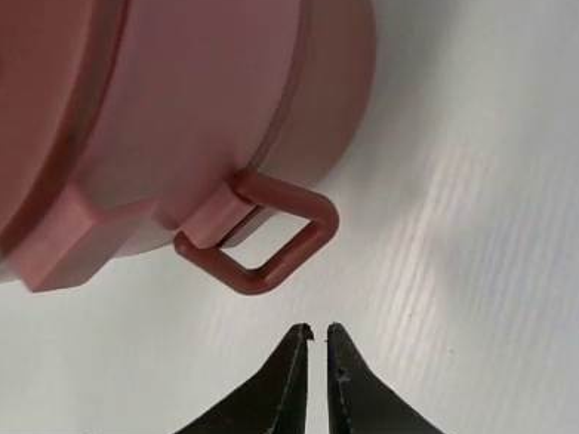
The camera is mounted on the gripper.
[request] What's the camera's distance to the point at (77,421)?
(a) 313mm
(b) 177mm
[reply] (a) 313mm
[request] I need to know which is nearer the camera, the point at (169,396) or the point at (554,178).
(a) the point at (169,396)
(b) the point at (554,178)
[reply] (b) the point at (554,178)
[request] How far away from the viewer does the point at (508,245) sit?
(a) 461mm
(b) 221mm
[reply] (b) 221mm
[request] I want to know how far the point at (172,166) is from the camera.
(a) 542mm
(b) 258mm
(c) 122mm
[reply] (c) 122mm
